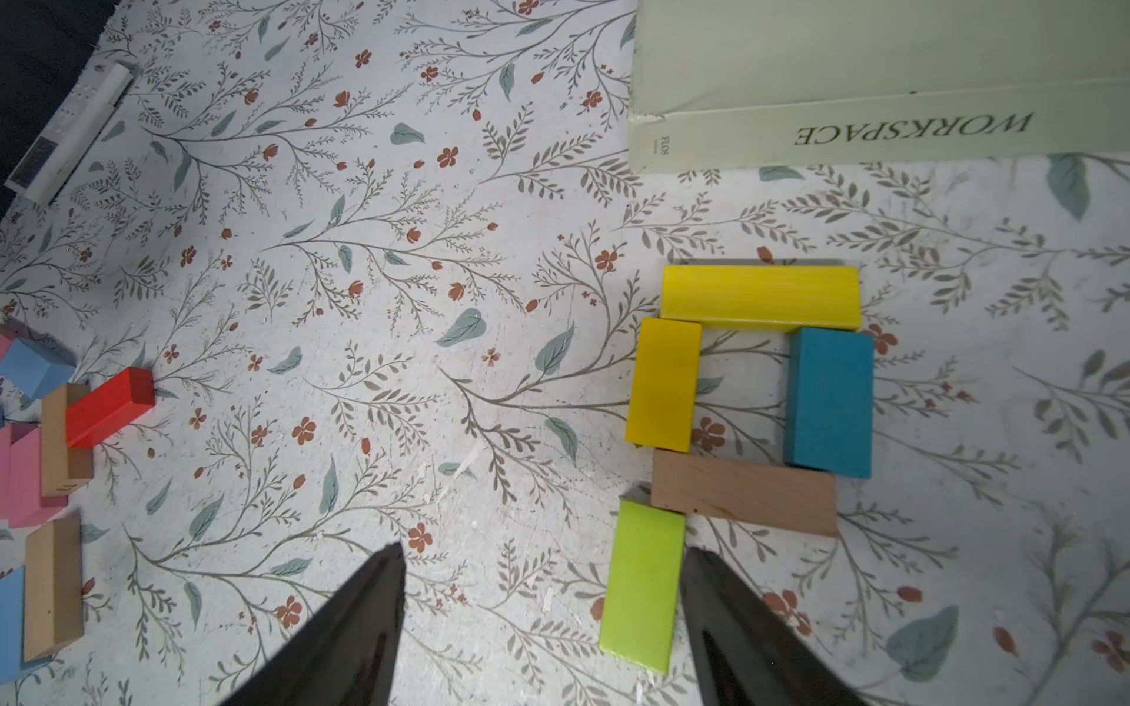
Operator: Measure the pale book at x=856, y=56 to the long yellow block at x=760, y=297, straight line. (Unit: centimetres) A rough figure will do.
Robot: approximately 12 centimetres
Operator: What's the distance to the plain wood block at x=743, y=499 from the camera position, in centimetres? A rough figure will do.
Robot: approximately 18 centimetres
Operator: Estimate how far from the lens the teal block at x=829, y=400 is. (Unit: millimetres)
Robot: approximately 178 millimetres
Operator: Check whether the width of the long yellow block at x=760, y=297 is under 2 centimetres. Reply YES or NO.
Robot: NO
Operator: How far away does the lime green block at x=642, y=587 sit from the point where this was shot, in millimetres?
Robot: approximately 175 millimetres
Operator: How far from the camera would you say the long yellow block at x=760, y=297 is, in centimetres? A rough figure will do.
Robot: approximately 20 centimetres
